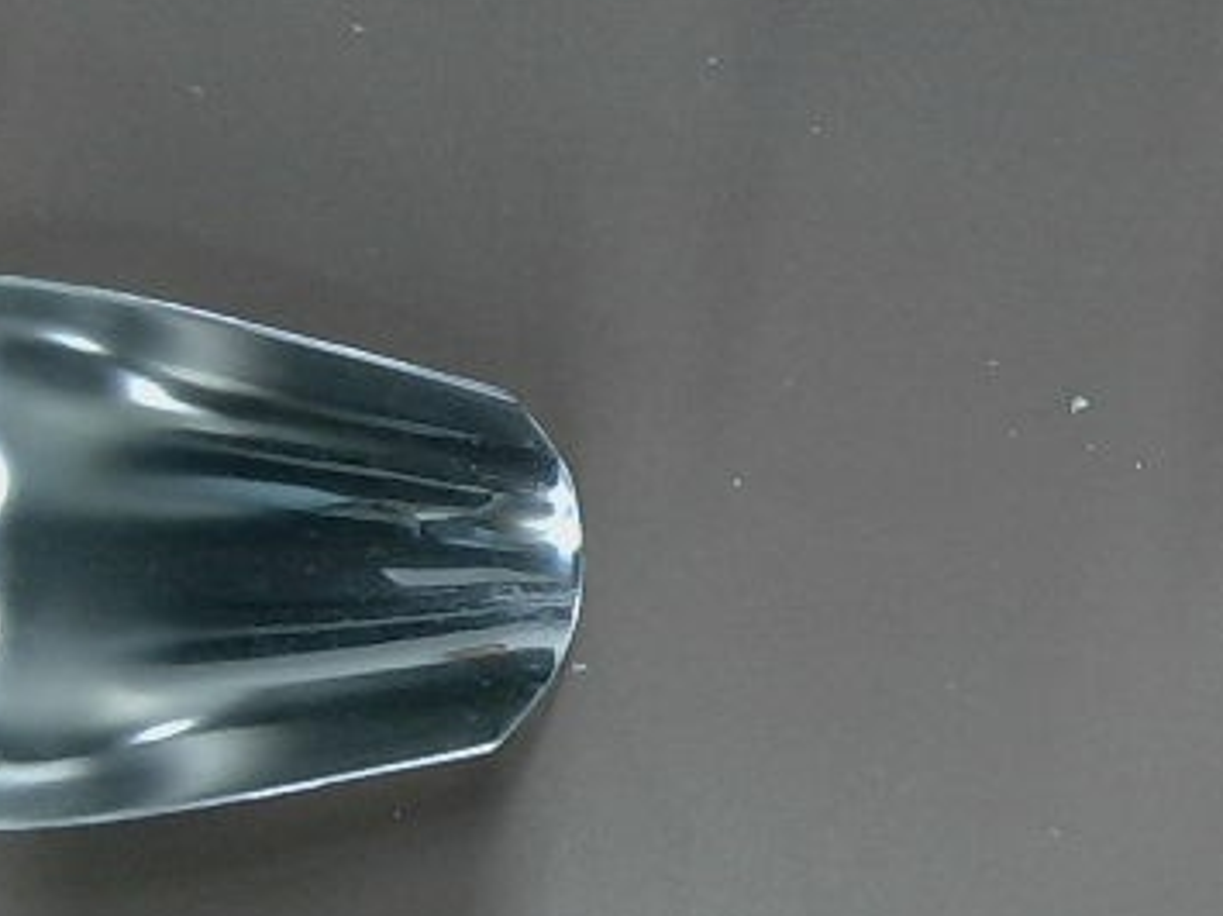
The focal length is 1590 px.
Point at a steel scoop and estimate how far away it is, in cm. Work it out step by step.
Position in the image: (74, 556)
Endpoints: (142, 301), (142, 814)
Span in pixels = 814 - 301 = 513 px
Actual span ≈ 9.7 cm
Distance from the camera = focal length × actual span / span in pixels = 1590 × 9.7 / 513 = 30.1 cm
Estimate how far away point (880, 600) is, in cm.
32.5
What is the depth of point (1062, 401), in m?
0.322
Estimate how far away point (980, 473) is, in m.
0.323
